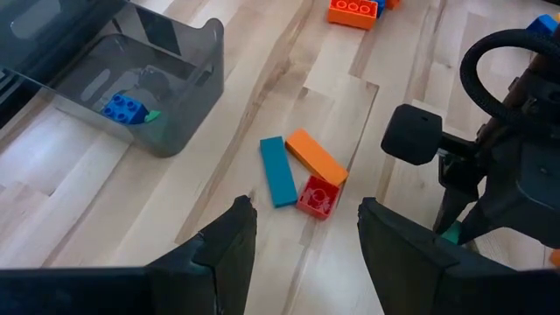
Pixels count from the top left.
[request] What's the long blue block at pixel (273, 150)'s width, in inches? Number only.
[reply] 1.0
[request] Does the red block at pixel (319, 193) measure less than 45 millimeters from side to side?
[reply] yep
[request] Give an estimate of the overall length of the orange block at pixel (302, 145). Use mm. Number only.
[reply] 73
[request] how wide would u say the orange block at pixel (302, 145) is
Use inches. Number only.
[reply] 1.1
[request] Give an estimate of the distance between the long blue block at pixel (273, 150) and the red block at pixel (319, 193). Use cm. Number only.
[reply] 6.6
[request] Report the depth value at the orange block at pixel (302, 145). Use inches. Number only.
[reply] 11.8
